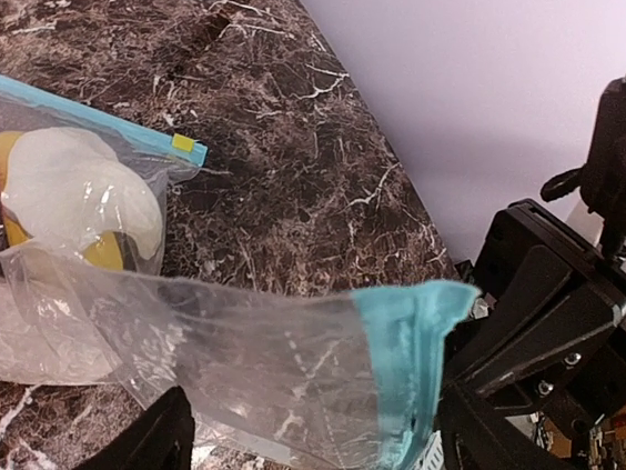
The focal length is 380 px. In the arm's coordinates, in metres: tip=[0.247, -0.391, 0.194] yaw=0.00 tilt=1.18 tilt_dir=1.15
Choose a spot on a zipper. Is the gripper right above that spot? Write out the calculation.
Zipper: pixel (152, 141)
Where the gripper would land: (119, 403)
Gap right in the picture ≈ -0.031 m, ignoring height (the point only appears right of the landing spot because of the viewpoint)
Gap up in the picture ≈ 0.156 m
Picture right, in the arm's axes = (cos(yaw), sin(yaw)) = (cos(0.00), sin(0.00)) = (1.000, 0.000)
Picture up, in the arm's axes = (-sin(yaw), cos(yaw)) = (0.000, 1.000)
Move = gap right × picture right + gap up × picture up = -0.031 × (1.000, 0.000) + 0.156 × (0.000, 1.000) = (-0.031, 0.156) m
Goal = tip + move = (0.247, -0.391) + (-0.031, 0.156) = (0.216, -0.235) m
Length of the move = √((-0.031)² + 0.156²) = 0.159 m
Lined up (within 0.02 m)? 0.159 ≥ 0.02, so no
